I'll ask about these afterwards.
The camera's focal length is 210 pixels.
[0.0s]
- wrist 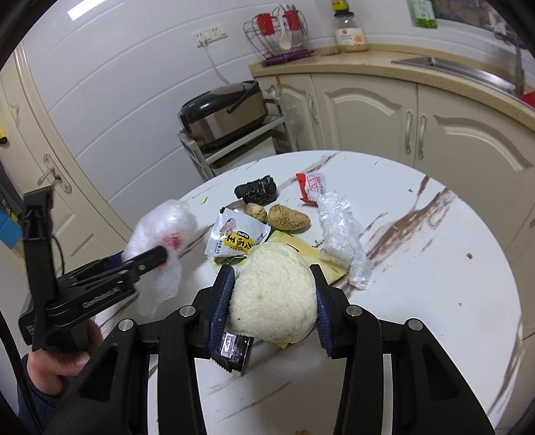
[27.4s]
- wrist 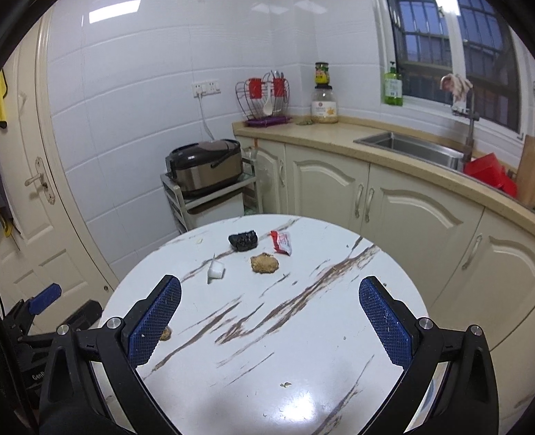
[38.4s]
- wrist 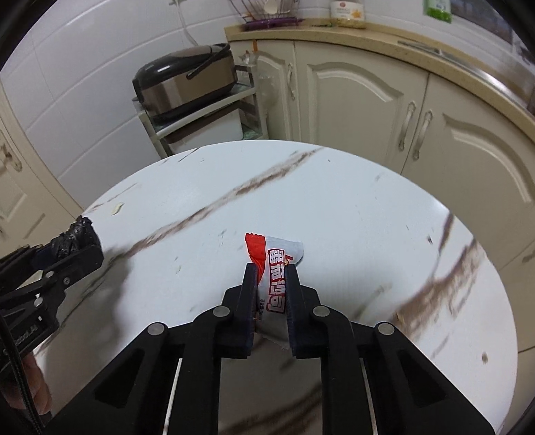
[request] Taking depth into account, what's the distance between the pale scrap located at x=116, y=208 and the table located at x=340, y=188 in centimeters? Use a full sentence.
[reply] The real-world distance between the pale scrap located at x=116, y=208 and the table located at x=340, y=188 is approximately 25.2 centimeters.
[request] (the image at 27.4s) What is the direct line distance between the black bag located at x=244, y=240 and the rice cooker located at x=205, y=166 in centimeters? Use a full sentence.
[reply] The black bag located at x=244, y=240 and the rice cooker located at x=205, y=166 are 60.0 centimeters apart.
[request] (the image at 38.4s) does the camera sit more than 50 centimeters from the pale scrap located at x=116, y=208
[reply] No.
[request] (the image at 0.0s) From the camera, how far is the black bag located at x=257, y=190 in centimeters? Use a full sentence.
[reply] Measured from the camera, the black bag located at x=257, y=190 is 28.4 centimeters away.
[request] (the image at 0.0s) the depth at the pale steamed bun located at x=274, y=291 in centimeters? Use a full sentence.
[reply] The camera is separated from the pale steamed bun located at x=274, y=291 by 9.5 centimeters.
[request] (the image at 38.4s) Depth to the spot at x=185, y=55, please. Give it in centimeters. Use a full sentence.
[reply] Seen from the camera, the spot at x=185, y=55 lies at a depth of 49.4 centimeters.
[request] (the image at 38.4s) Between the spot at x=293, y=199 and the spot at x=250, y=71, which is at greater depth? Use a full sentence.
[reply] As for the spot at x=293, y=199 and the spot at x=250, y=71, the farther away is the spot at x=250, y=71.
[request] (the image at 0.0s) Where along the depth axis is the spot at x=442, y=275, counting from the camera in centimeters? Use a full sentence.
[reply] The picture puts the spot at x=442, y=275 at a depth of 14.8 centimeters.
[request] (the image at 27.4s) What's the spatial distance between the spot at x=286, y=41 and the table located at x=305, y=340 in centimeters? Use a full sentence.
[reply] Measured in 3D, the distance from the spot at x=286, y=41 to the table located at x=305, y=340 is 154.6 centimeters.
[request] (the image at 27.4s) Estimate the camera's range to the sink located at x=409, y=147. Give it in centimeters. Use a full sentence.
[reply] The sink located at x=409, y=147 is at a depth of 89.1 centimeters.
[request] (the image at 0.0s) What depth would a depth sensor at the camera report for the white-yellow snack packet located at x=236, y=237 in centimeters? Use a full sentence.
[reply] The camera sees the white-yellow snack packet located at x=236, y=237 at a depth of 21.3 centimeters.
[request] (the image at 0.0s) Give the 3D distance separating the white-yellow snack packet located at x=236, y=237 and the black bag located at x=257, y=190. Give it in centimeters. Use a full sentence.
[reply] Measured in 3D, the distance from the white-yellow snack packet located at x=236, y=237 to the black bag located at x=257, y=190 is 9.2 centimeters.
